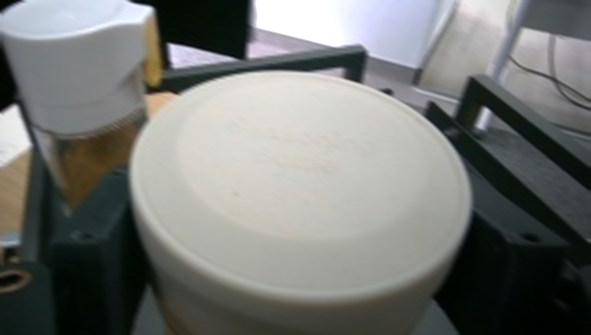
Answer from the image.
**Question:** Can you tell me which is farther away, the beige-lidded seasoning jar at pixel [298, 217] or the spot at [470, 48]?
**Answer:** The spot at [470, 48] sits farther back.

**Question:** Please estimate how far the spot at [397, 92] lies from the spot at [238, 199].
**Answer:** Somewhere around 6.4 ft.

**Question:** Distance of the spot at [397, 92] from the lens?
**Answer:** Depth: 6.3 ft.

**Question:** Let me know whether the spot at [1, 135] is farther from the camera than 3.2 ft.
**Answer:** Yes.

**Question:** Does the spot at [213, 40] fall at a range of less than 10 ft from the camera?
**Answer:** Yes.

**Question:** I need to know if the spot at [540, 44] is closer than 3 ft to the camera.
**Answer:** No.

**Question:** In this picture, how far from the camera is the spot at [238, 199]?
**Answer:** The camera is 0.2 ft from the spot at [238, 199].

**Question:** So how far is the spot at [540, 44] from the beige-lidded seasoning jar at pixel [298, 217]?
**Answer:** approx 8.3 ft

